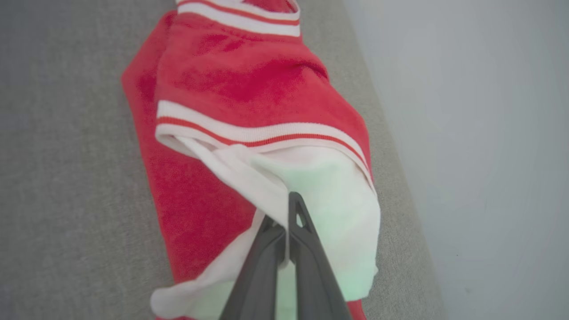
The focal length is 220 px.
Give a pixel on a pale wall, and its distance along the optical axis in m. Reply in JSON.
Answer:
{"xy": [479, 133], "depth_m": 0.275}

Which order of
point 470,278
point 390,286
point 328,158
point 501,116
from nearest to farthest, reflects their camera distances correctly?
point 328,158 → point 390,286 → point 501,116 → point 470,278

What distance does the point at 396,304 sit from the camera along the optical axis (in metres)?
0.202

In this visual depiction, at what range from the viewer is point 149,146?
127 millimetres

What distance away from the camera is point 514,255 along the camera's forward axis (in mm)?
276

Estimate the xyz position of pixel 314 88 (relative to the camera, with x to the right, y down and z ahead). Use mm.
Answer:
(19, -43, 134)

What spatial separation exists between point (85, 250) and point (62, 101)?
0.083 meters

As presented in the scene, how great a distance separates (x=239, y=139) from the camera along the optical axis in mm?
111

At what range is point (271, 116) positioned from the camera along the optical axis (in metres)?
0.120

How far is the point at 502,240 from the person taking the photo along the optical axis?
0.283 meters

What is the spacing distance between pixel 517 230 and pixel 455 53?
24.1 cm

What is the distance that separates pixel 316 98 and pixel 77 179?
0.456 feet

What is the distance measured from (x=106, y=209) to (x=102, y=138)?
0.040 meters

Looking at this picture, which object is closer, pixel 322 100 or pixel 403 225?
pixel 322 100

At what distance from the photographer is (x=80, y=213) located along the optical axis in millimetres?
111

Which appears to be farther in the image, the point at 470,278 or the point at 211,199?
the point at 470,278

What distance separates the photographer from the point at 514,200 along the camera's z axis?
0.264 meters

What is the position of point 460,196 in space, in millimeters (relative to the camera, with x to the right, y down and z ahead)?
(258, 55, 312)
